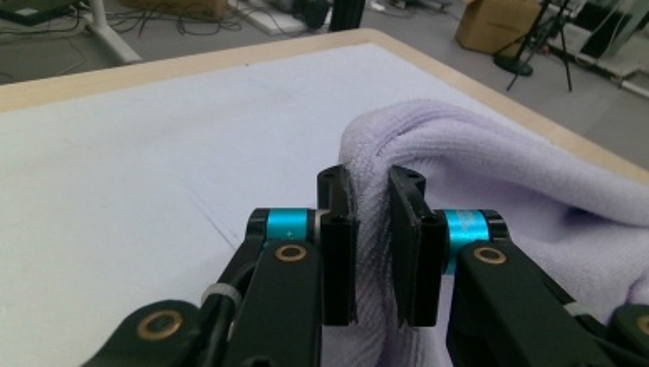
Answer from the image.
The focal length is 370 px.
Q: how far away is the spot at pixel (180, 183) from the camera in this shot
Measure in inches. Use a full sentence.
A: In this image, the depth of the spot at pixel (180, 183) is roughly 9.0 in.
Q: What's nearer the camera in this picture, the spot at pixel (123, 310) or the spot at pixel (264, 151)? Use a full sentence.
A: Weighing the spot at pixel (123, 310) against the spot at pixel (264, 151) for camera distance, the nearer is the spot at pixel (123, 310).
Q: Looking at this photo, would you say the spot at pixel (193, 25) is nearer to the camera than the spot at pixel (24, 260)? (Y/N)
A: N
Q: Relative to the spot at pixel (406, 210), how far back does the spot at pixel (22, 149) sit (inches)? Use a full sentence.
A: Measured from the camera, the spot at pixel (22, 149) sits behind the spot at pixel (406, 210) by 5.6 in.
